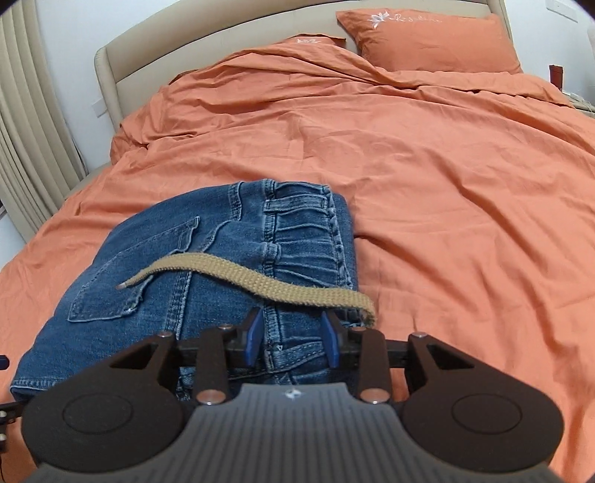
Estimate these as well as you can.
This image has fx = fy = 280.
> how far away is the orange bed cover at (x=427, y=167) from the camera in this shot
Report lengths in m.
0.290 metres
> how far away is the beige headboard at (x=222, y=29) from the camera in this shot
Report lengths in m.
0.821 metres
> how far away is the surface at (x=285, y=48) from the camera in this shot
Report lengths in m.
0.652 metres
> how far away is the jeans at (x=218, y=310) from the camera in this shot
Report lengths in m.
0.140 metres
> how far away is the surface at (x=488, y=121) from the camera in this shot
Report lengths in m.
0.352 metres
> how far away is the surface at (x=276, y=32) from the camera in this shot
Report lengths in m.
0.807 metres
